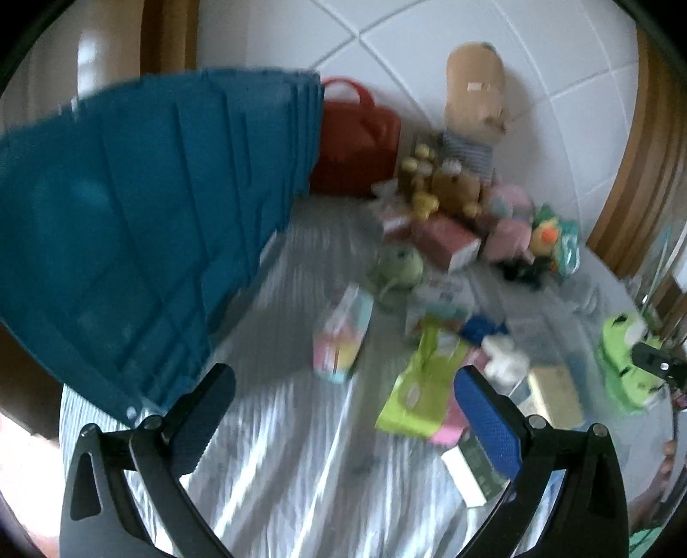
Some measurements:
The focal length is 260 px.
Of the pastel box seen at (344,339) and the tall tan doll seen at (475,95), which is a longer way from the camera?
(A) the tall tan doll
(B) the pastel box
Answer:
A
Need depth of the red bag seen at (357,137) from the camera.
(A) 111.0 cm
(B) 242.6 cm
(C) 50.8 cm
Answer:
C
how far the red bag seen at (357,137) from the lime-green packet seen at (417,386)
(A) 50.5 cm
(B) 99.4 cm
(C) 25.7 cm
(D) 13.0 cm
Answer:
A
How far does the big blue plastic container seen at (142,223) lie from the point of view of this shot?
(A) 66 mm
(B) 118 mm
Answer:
B
